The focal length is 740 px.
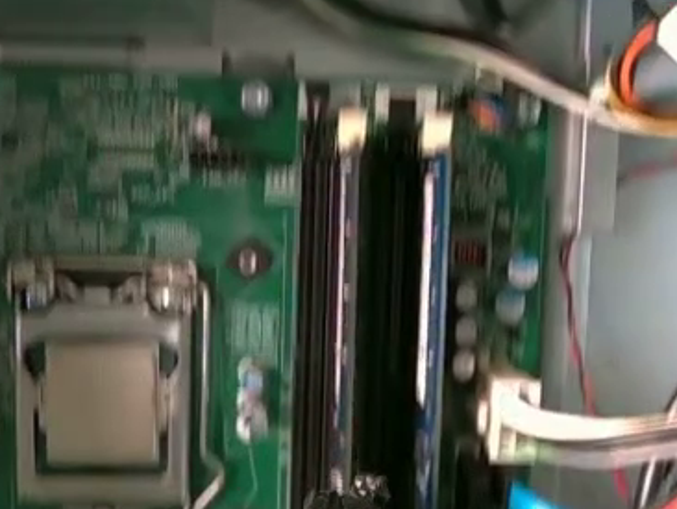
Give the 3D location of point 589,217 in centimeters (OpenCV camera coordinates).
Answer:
(7.0, -1.1, 20.9)

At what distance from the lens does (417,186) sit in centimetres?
18.6

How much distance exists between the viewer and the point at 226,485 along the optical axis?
7.96 inches

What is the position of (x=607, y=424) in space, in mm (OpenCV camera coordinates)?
(60, 38, 167)

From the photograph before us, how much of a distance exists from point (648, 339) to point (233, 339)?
124 millimetres

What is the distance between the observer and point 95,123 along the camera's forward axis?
7.47 inches

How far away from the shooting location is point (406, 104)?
0.609 feet

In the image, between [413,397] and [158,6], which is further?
[413,397]

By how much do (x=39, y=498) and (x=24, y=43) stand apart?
4.83 inches

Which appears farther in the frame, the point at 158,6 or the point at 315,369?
the point at 315,369

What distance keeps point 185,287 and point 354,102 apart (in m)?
0.066

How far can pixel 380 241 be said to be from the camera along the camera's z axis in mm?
191

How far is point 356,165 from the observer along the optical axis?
18.9 cm

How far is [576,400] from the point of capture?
22.0 cm

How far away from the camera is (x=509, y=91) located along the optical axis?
0.195 metres

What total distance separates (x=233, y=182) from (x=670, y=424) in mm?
118

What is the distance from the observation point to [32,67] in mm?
188

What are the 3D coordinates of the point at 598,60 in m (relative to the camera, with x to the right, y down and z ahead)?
(0.072, -0.054, 0.204)

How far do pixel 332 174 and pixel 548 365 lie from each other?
85mm

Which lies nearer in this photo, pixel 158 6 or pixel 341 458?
pixel 158 6
